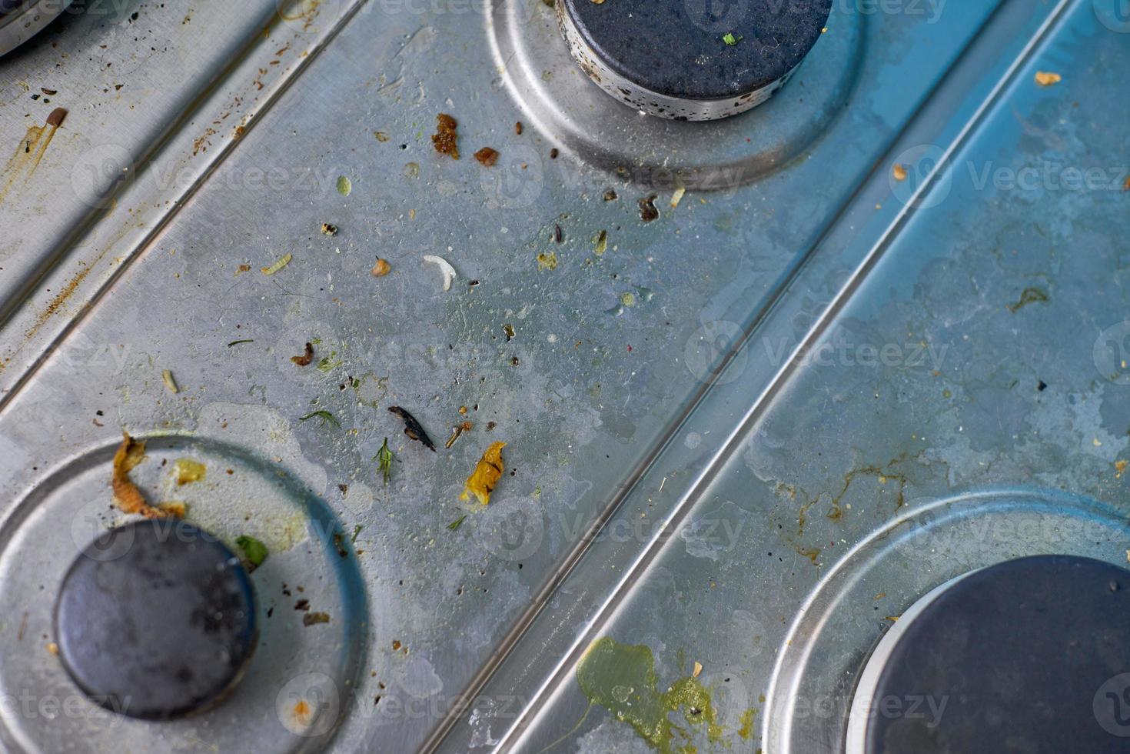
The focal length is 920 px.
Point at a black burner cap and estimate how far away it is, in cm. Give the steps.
Position in the image: (155, 621)
Edge pixels: (60, 655), (250, 587)
Size in the image = √((250 - 60)² + (655 - 587)²) = 202 px
Physical size ≈ 5.5 cm
Depth = focal length · physical size / size in the image = 920 · 5.5 / 202 = 25.0 cm
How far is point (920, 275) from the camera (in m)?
0.298
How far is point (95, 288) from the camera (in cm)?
28.0
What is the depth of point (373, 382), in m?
0.281
